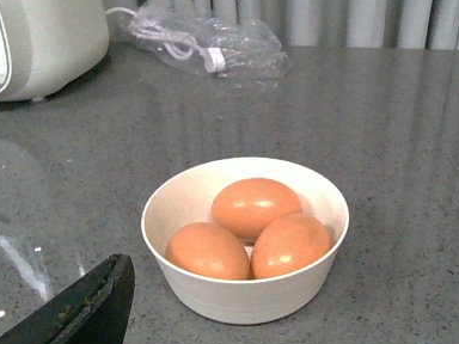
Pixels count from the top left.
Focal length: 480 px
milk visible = false
the white bowl at 245,284 horizontal side vs hand = left
